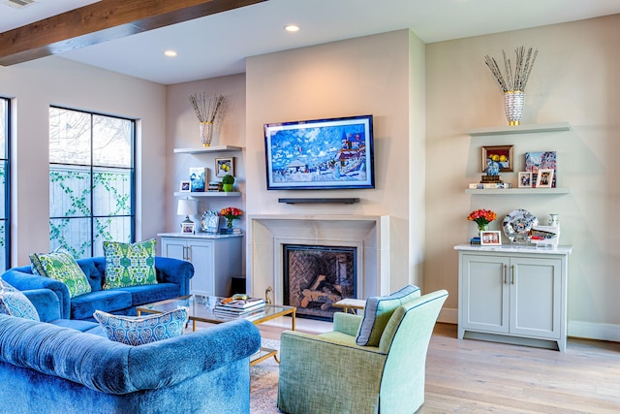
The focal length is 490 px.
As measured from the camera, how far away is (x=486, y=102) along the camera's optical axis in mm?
4957

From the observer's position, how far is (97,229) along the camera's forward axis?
6195mm

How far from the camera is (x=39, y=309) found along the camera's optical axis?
11.6ft

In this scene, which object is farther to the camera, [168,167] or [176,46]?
[168,167]

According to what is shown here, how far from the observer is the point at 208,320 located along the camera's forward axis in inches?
133

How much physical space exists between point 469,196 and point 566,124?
3.67ft

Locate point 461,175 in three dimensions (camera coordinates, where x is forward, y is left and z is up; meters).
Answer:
(5.07, -1.58, 0.33)

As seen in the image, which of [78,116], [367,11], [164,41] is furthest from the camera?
[78,116]

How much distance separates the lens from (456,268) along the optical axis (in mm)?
5102

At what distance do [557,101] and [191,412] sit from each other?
4.30 metres

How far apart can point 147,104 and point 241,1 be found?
12.6ft

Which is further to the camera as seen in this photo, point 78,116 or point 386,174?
point 78,116

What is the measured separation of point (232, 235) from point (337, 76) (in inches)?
93.4

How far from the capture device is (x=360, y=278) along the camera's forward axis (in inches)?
198

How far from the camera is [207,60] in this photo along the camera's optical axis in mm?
5750

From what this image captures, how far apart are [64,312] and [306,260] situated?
2444 mm

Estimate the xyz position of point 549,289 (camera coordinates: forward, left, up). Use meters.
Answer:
(4.22, -2.08, -0.71)

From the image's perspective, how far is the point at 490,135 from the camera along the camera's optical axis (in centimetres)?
491

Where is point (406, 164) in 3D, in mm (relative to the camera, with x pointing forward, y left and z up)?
(4766, -944, 417)

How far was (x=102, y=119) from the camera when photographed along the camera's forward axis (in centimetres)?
623

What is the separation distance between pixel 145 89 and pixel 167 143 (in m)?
0.79

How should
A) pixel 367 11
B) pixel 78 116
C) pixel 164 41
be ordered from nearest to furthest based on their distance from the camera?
pixel 367 11
pixel 164 41
pixel 78 116

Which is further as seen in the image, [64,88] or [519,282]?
[64,88]
